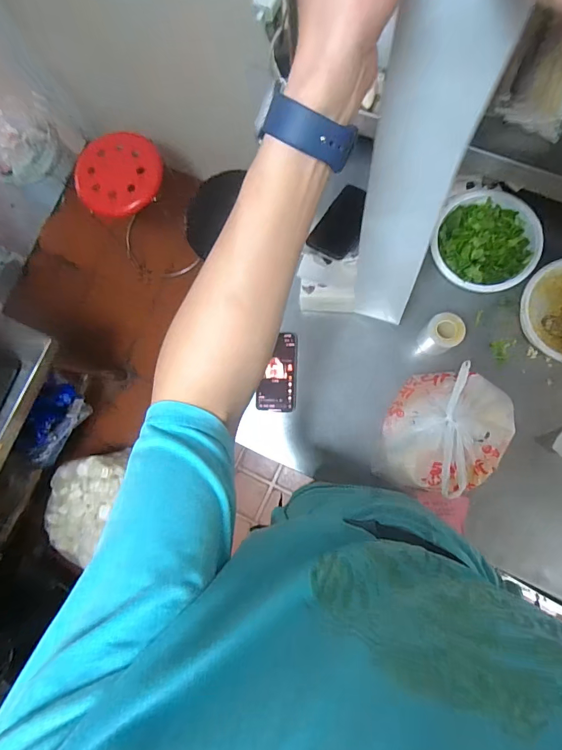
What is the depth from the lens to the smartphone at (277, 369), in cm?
70.8
